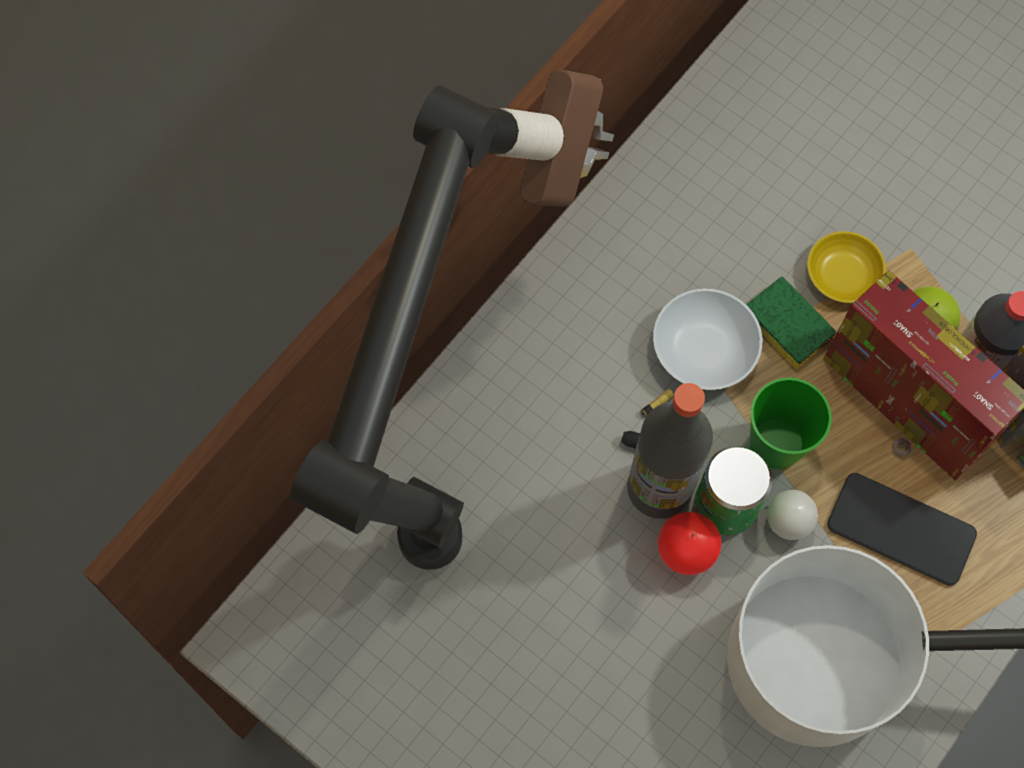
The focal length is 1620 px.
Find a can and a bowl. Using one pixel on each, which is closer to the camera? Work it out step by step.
Can: pixel (733, 489), depth: about 176.9 cm
Bowl: pixel (845, 265), depth: about 198.2 cm
Comparison: 176.9 < 198.2
Closer to the camera: can
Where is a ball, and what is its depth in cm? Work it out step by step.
Location: (792, 514)
Edge pixels: (774, 497), (810, 532)
Apparent size = sqrt((810 - 774)^2 + (532 - 497)^2) = 50 px
Physical size: about 5.5 cm
Distance = focal length * physical size / apparent size = 1620 * 5.5 / 50 = 178.2 cm
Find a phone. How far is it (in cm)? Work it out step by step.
Location: (902, 529)
Edge pixels: (837, 499), (967, 559)
Apparent size = sqrt((967 - 837)^2 + (559 - 499)^2) = 143 px
Physical size: about 16.0 cm
Distance = focal length * physical size / apparent size = 1620 * 16.0 / 143 = 181.3 cm
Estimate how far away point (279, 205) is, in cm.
289.2
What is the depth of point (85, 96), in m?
2.966
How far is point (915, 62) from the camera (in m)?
2.091
